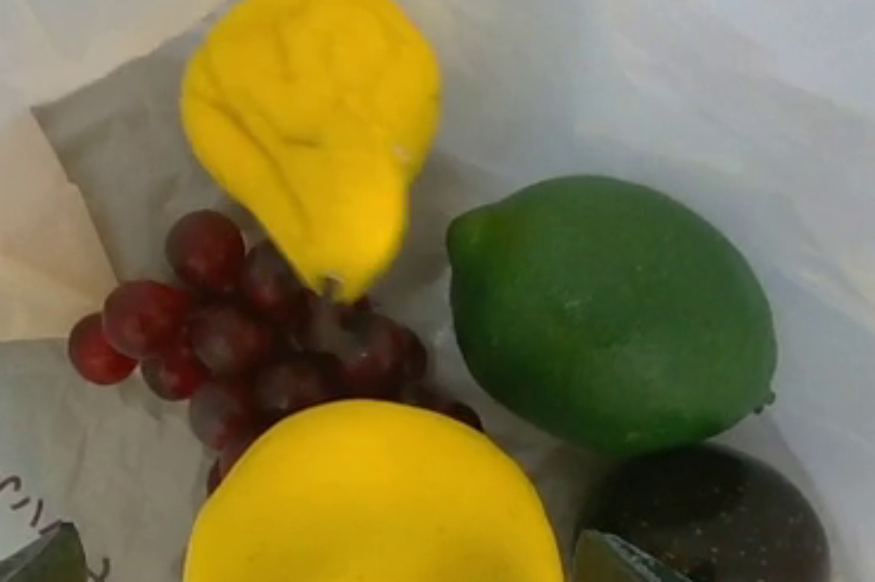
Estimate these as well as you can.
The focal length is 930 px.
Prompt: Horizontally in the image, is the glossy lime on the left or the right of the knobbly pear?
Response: Right.

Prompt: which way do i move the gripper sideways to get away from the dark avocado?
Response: Left.

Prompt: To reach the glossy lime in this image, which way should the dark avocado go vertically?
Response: Up.

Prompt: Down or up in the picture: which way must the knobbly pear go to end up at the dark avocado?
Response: Down.

